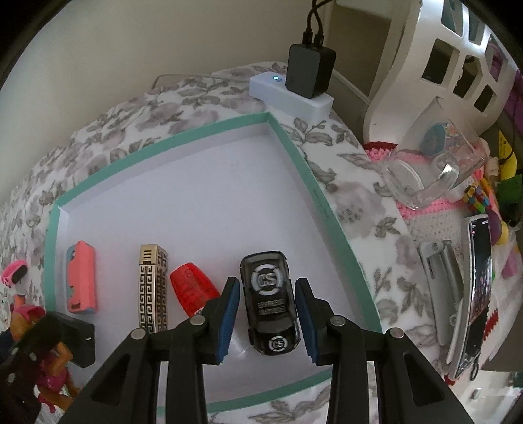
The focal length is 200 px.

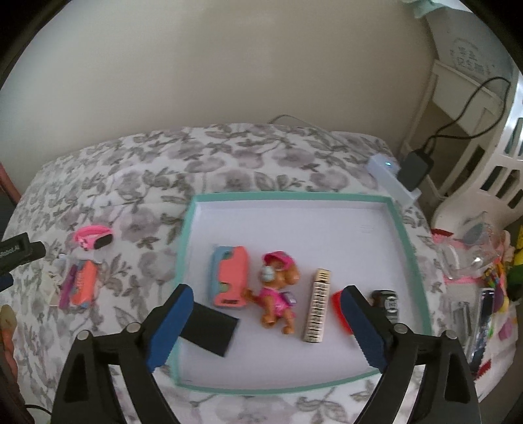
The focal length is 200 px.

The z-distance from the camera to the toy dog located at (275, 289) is 7 in.
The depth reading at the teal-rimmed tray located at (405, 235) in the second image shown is 9 in.
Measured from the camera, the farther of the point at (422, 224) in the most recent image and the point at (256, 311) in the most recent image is the point at (422, 224) in the most recent image.
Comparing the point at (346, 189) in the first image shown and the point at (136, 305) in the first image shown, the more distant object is the point at (346, 189) in the first image shown.
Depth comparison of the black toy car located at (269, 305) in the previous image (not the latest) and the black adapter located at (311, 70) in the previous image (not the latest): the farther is the black adapter.
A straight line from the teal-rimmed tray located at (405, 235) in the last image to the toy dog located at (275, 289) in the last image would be 8 in long.
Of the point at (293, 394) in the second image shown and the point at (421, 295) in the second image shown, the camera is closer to the point at (293, 394) in the second image shown.
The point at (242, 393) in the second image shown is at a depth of 5 in.
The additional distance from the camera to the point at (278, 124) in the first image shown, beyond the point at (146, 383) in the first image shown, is 5 in.
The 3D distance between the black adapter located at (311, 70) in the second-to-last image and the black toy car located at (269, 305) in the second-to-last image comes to 9 in.
